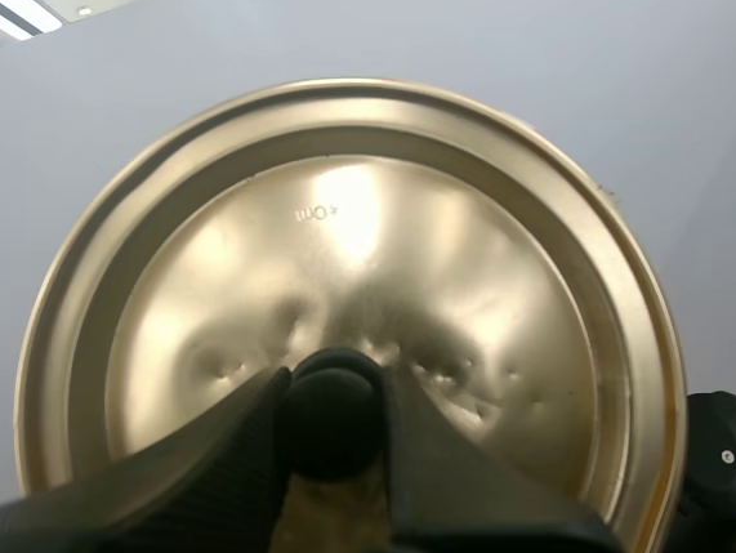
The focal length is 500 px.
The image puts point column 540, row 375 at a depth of 13.8 centimetres.
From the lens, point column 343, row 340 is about 14.3 centimetres away.
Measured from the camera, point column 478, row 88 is 45.9 centimetres away.
